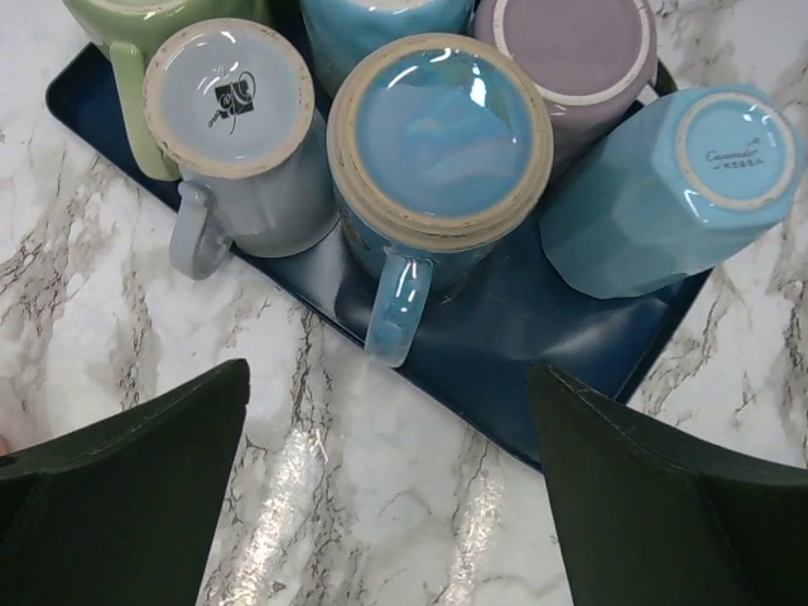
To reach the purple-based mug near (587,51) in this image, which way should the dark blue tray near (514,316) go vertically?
up
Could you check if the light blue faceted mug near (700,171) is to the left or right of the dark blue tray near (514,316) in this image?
right
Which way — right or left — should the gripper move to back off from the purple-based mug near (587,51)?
left
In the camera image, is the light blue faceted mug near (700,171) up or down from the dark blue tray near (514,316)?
up
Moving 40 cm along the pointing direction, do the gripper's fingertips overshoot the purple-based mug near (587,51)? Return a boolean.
True
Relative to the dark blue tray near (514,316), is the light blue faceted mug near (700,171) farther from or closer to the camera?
closer
